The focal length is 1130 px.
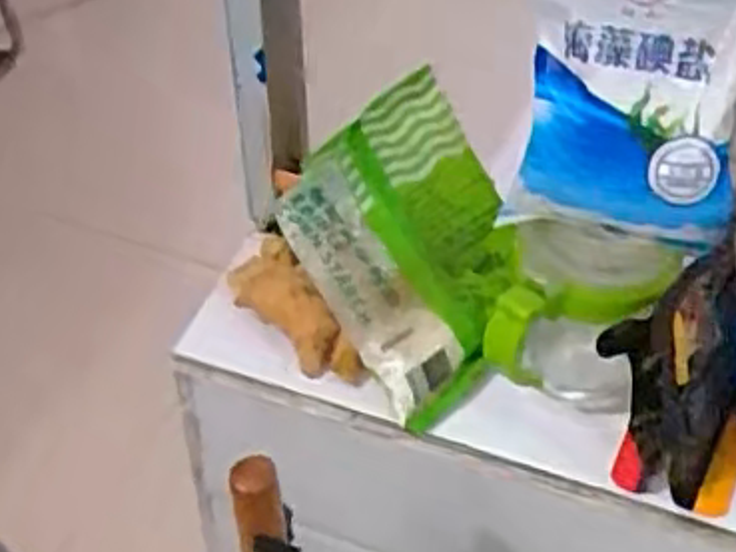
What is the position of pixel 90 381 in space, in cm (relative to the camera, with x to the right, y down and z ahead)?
(-59.0, 22.5, 242.2)

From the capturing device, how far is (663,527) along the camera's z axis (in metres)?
0.56

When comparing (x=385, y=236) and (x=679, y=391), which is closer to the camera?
(x=679, y=391)

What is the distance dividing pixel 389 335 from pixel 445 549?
0.473 feet

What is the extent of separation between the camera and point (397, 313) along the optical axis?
585mm

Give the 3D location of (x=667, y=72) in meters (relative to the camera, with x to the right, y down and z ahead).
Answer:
(0.131, -0.089, 0.489)

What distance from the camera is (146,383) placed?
238.0 cm

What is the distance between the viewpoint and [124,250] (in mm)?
2217

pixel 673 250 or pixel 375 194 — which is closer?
pixel 673 250

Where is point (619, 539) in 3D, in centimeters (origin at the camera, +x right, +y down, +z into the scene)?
(12.8, 13.4, 57.1)

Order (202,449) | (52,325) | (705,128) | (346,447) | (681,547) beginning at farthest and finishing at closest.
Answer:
1. (52,325)
2. (202,449)
3. (346,447)
4. (681,547)
5. (705,128)

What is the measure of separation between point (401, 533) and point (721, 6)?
1.121 ft

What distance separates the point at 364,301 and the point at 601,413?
0.450 feet

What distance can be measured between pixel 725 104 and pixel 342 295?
0.691 ft

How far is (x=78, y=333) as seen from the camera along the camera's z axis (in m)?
2.39

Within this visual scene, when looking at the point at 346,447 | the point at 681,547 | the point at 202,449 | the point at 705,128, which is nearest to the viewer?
the point at 705,128

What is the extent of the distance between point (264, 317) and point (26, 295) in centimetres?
185.9

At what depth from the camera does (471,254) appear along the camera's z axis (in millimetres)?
616

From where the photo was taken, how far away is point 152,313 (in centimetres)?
226.2

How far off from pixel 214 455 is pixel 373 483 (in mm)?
108

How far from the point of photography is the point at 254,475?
49.4 centimetres

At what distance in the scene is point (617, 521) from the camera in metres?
0.56
